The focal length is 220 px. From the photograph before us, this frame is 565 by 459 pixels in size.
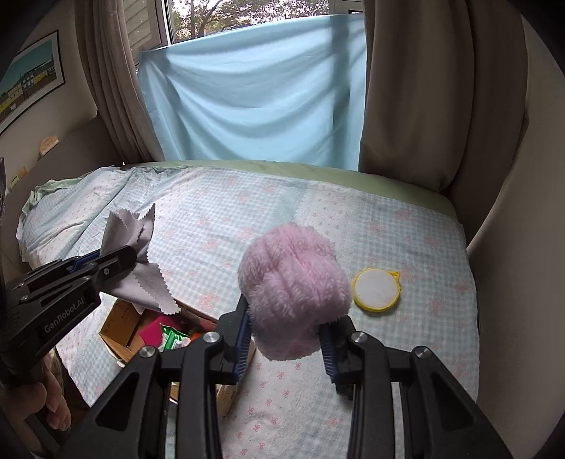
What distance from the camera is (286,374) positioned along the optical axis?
360 millimetres

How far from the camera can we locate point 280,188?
2.330 feet

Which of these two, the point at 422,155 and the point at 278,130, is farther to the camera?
the point at 278,130

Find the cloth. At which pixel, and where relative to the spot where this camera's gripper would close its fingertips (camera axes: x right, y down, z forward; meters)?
(134, 233), offset (-0.130, -0.044, 0.028)

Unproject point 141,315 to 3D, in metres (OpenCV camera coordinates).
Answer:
(-0.357, 0.185, 0.438)

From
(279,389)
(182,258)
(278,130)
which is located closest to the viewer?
(279,389)

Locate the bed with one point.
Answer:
(432,306)

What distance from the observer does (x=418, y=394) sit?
0.159ft

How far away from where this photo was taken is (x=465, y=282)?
15.93 inches

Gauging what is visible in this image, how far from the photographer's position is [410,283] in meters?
0.44

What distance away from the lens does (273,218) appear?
62.7 centimetres

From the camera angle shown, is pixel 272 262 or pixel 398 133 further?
pixel 398 133

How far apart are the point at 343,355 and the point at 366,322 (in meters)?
0.39

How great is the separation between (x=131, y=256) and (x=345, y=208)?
22.66 inches

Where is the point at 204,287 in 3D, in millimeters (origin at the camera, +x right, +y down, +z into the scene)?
(-192, 112, 503)

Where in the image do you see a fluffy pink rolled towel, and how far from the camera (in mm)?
(293,285), 89 mm

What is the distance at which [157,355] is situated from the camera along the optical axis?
0.07 meters

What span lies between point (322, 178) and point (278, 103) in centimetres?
45.2

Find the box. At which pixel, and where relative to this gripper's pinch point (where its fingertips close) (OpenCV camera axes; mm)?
(124, 318), offset (-377, 145, 259)

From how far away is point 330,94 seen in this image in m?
0.74

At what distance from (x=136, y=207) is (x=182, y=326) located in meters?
0.64
